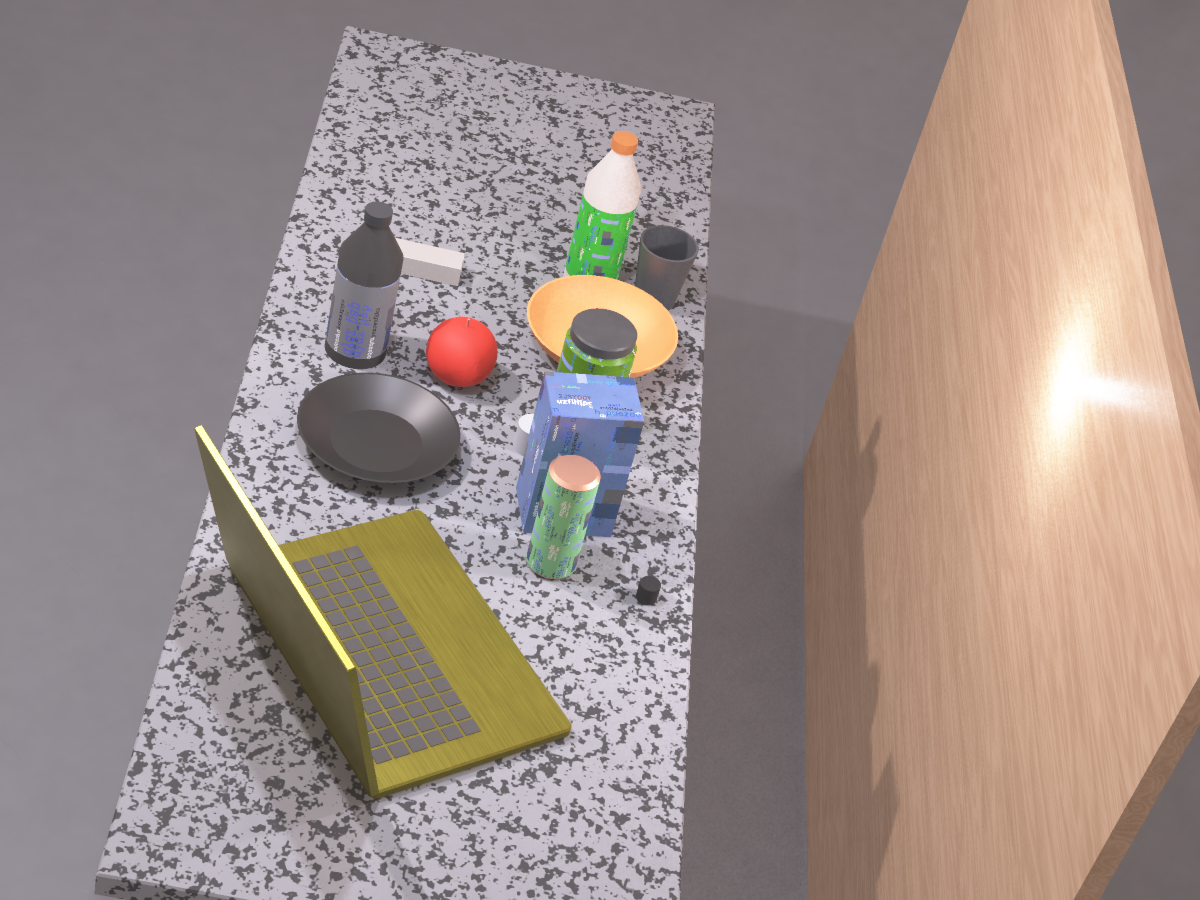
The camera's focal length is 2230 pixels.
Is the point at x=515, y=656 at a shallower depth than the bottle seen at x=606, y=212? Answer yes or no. Yes
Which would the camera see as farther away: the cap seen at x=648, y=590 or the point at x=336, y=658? The cap seen at x=648, y=590
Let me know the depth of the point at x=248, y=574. Approximately 214 centimetres
